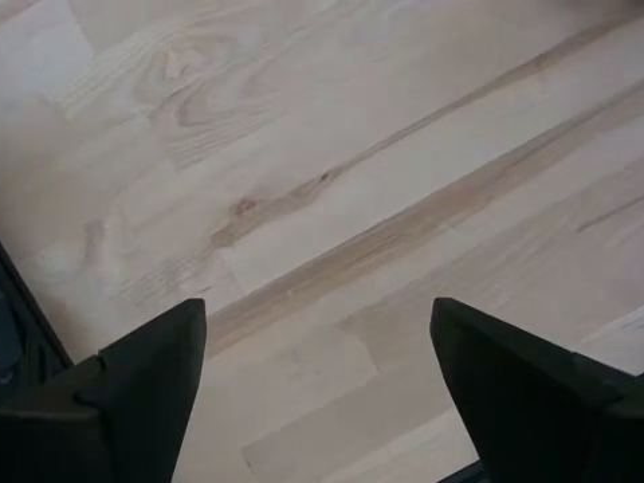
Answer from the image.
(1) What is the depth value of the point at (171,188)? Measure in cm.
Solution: around 28.6 centimeters
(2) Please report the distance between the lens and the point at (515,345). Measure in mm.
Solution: around 81 millimeters
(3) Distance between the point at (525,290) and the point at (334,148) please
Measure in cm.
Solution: around 16.6 centimeters
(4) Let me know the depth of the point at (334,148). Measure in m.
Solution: around 0.294 meters
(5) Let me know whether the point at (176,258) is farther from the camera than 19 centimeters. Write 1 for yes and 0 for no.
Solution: 1
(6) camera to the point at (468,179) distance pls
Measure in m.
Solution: around 0.305 meters
